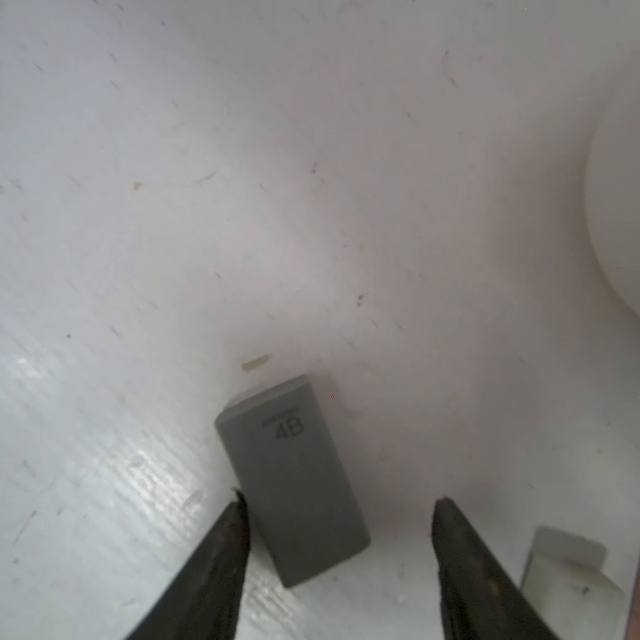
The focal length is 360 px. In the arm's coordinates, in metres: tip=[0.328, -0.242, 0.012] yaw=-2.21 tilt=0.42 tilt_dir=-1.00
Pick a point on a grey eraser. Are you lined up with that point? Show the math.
Grey eraser: at (304, 512)
Going straight down, the gripper lands at: (336, 515)
Error right in the picture ≈ -0.009 m
Error up in the picture ≈ 0.004 m
Picture right, in the arm's axes = (cos(yaw), sin(yaw)) = (cos(-2.21), sin(-2.21)) = (-0.597, -0.803)
Picture up, in the arm's axes = (-sin(yaw), cos(yaw)) = (0.803, -0.597)
Move = error right * picture right + error up * picture up = -0.009 * (-0.597, -0.803) + 0.004 * (0.803, -0.597) = (0.009, 0.005) m
Target = tip + move = (0.328, -0.242) + (0.009, 0.005) = (0.337, -0.237) m
Length of the move = sqrt(0.009^2 + 0.005^2) = 0.010 m
Lined up (within 0.02 m)? 0.010 < 0.02, so yes
